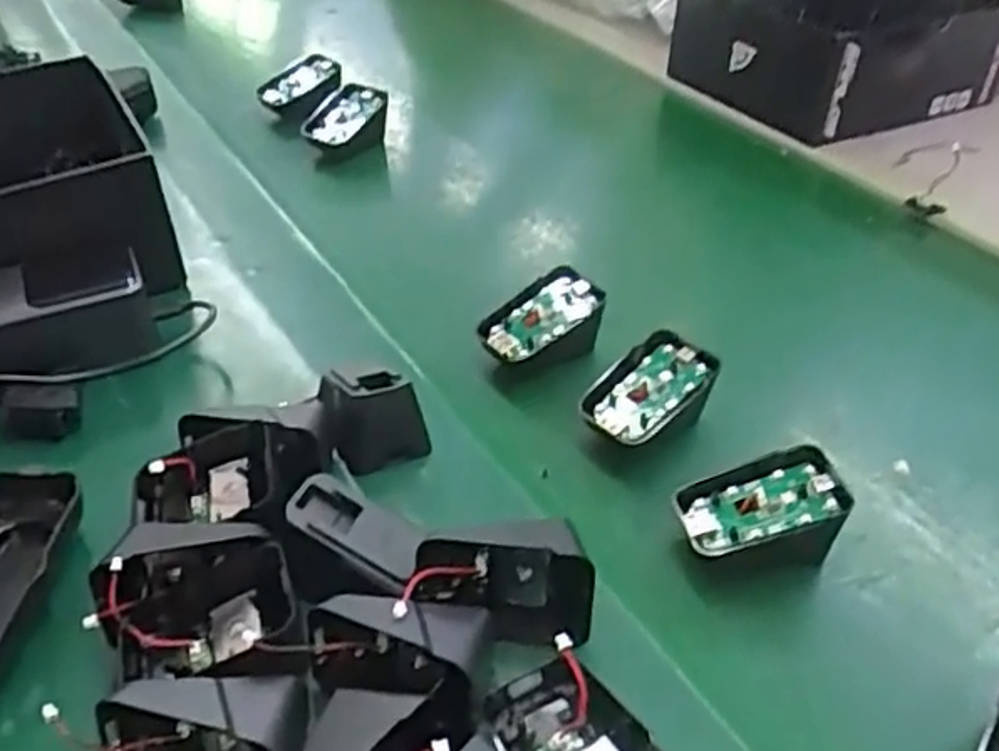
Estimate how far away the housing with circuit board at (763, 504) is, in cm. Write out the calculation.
Endpoints: (673, 504), (853, 504)
Real size ≈ 8.0 cm
Apparent size = 853 - 673 = 180 px
Focal length ≈ 940 px
Distance = focal length * real size / apparent size = 940 * 8.0 / 180 = 41.8 cm
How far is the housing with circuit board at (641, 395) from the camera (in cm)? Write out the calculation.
Endpoints: (603, 436), (704, 350)
Real size ≈ 6.7 cm
Apparent size = sqrt((704 - 603)^2 + (436 - 350)^2) = 133 px
Distance = focal length * real size / apparent size = 940 * 6.7 / 133 = 47.4 cm
